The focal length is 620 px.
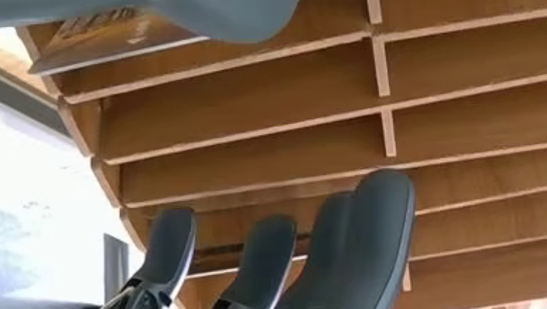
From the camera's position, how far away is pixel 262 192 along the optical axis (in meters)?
0.24

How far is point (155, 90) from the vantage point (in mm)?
219

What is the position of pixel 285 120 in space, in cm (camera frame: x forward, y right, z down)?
(20.3, 0.4, -1.1)

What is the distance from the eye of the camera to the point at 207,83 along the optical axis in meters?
0.22

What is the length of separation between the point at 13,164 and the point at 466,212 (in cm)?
23.3

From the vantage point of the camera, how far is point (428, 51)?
0.661ft

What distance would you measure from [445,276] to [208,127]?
12.7cm

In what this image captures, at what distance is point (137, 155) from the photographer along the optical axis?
8.32 inches

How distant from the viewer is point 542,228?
0.24 m

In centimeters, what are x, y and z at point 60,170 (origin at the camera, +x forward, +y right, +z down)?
(34.1, -11.7, 0.9)

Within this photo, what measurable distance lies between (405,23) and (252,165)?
73mm

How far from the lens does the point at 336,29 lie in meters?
0.18

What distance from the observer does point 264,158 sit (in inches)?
8.69

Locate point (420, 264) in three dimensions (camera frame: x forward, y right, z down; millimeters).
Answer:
(266, 65, 49)

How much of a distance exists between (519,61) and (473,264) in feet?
0.34

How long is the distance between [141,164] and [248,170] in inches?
1.60

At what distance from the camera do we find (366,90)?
0.20 m

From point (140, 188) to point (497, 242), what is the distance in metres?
0.14
